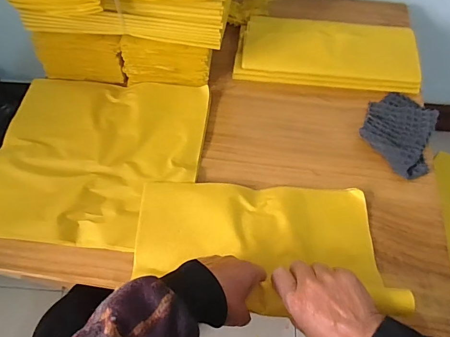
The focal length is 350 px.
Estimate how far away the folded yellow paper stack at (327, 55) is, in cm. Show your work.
Opposite edges: (238, 48), (420, 63)
Real size ~ 32.6 cm
Size in pixels = sqrt((420 - 238)**2 + (63 - 48)**2) = 183 px
Distance from the camera = focal length * real size / size in pixels = 350 * 32.6 / 183 = 62.3 cm
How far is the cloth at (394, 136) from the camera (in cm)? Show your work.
Opposite edges: (398, 93), (399, 176)
Real size ~ 13.3 cm
Size in pixels = sqrt((399 - 398)**2 + (176 - 93)**2) = 83 px
Distance from the camera = focal length * real size / size in pixels = 350 * 13.3 / 83 = 56.1 cm
